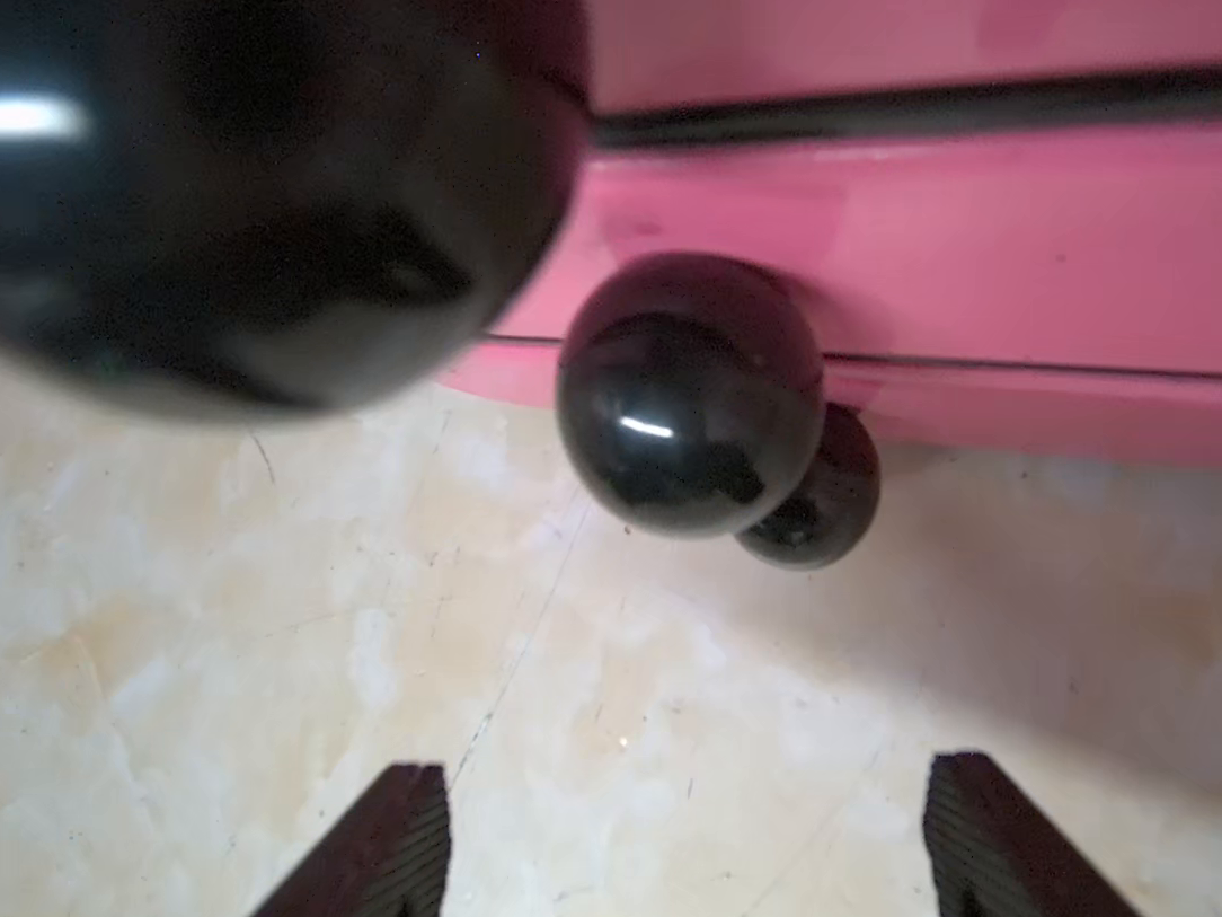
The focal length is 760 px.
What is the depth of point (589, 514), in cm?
19.9
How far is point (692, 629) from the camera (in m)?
0.181
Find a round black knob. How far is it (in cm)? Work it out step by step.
Position in the image: (688, 362)
Opposite edges: (557, 395), (820, 395)
Size in pixels = 820 − 557 = 263 px
True size ≈ 3.1 cm
Depth = focal length × true size / size in pixels = 760 × 3.1 / 263 = 9.0 cm
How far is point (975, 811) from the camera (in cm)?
8.7
